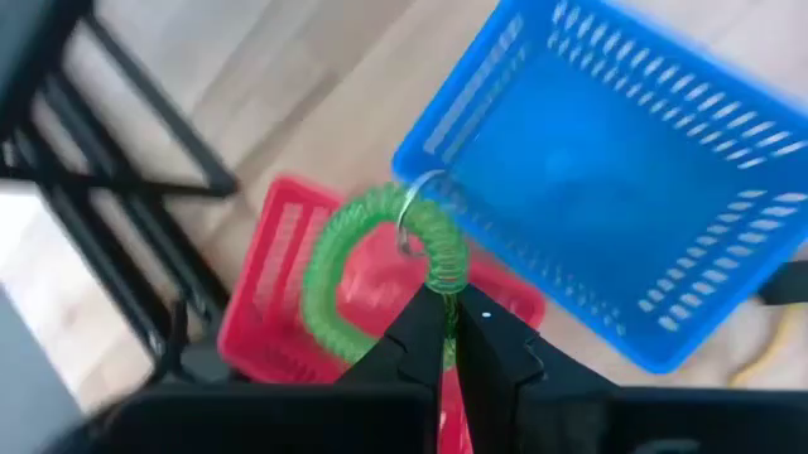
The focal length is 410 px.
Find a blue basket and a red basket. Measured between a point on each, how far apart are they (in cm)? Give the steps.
Blue basket: at (621, 157), depth ≈ 21.6 cm
Red basket: at (268, 346), depth ≈ 25.2 cm
Difference in the image plane ≈ 22.9 cm
Depth difference = 25.2 - 21.6 = 3.6 cm
Distance = √(difference in the image plane² + depth difference²) = √(22.9² + 3.6²) = 23.2 cm
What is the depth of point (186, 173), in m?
0.307
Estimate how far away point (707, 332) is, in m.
0.160
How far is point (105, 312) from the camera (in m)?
0.339
